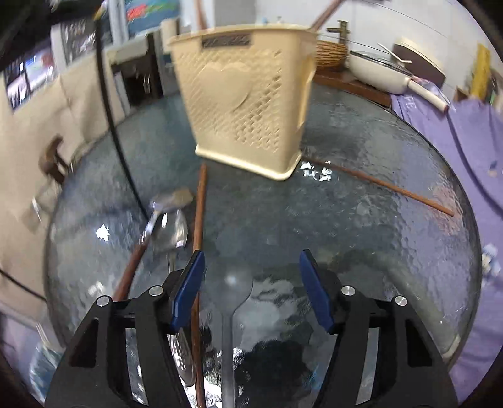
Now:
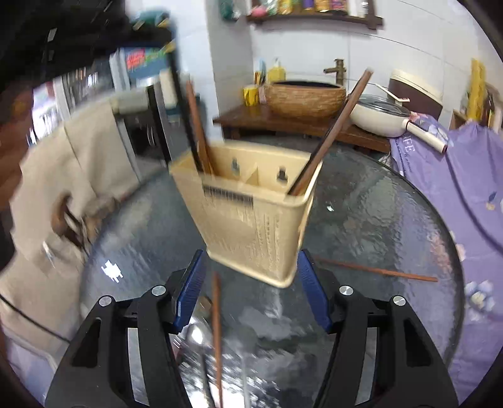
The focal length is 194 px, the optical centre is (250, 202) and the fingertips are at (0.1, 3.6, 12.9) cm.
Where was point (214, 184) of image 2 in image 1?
[212, 32]
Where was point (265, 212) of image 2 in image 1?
[262, 47]
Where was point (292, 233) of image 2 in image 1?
[293, 73]
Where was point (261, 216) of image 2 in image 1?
[259, 53]
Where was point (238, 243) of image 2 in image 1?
[232, 115]
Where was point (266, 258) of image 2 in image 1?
[262, 135]
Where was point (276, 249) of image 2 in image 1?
[275, 111]
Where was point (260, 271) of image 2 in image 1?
[255, 161]
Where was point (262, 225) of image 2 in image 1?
[259, 70]
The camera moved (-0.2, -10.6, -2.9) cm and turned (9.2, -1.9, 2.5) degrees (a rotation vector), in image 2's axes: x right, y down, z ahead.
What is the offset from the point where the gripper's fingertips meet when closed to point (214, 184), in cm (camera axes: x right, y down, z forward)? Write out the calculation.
Same point in image 1: (212, 32)
Lens distortion: too large to triangulate
Estimated depth ≈ 16.6 cm
Right of the camera = (x - centre x) * depth / focal length = (214 - 250) * 16.6 / 194 = -3.1 cm
Down from the camera = (y - centre y) * depth / focal length = (184 - 202) * 16.6 / 194 = -1.5 cm
From the fingertips = (right, down, depth) - fingertips = (-3.1, -1.5, 16.6) - (0.1, 3.6, 12.9) = (-3.2, -5.1, 3.7) cm
Between the fingers? no
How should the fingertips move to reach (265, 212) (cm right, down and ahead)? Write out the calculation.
Same point in image 1: (262, 47)
Lens distortion: too large to triangulate
Estimated depth ≈ 15.7 cm
Right of the camera = (x - centre x) * depth / focal length = (265 - 250) * 15.7 / 194 = 1.2 cm
Down from the camera = (y - centre y) * depth / focal length = (212 - 202) * 15.7 / 194 = 0.8 cm
From the fingertips = (right, down, depth) - fingertips = (1.2, 0.8, 15.7) - (0.1, 3.6, 12.9) = (1.1, -2.8, 2.8) cm
Between the fingers? no
